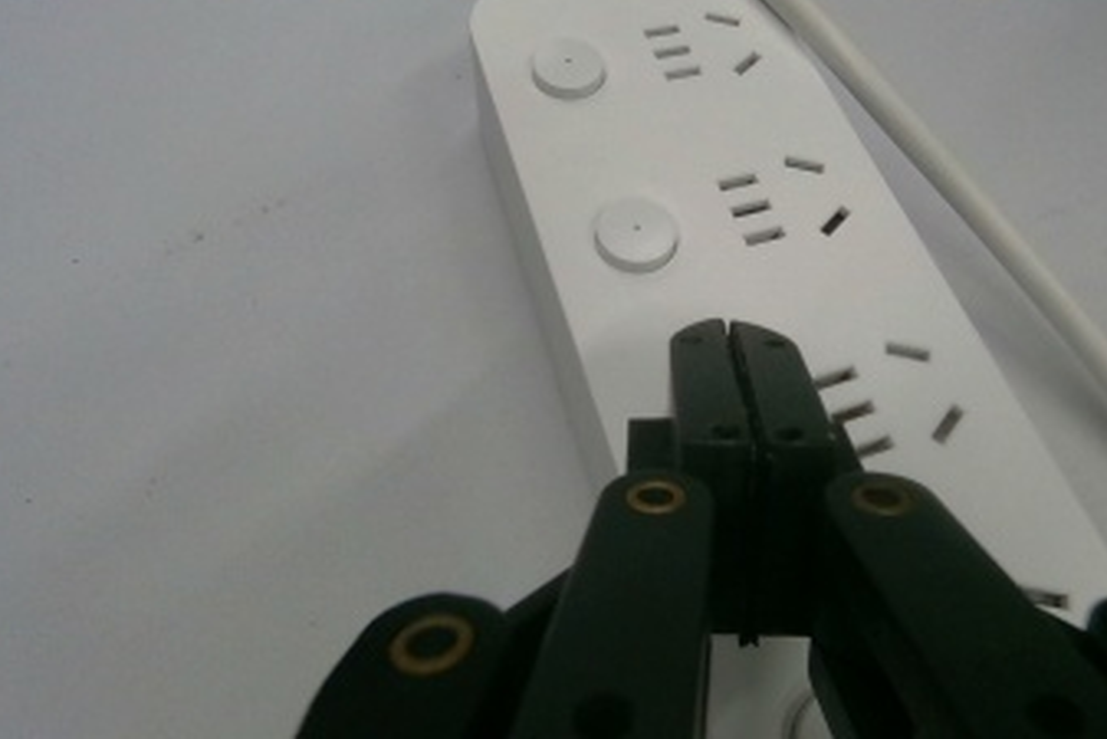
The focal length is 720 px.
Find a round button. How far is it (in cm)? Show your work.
Position in the image: (635, 228)
Opposite edges: (596, 234), (678, 234)
Apparent span = 678 - 596 = 82 px
Actual span ≈ 1.4 cm
Distance from the camera = focal length × actual span / apparent span = 720 × 1.4 / 82 = 12.3 cm
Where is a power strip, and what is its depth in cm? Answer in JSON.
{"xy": [698, 201], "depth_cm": 13.1}
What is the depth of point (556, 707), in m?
0.049
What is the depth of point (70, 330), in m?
0.140
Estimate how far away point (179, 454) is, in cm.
13.1
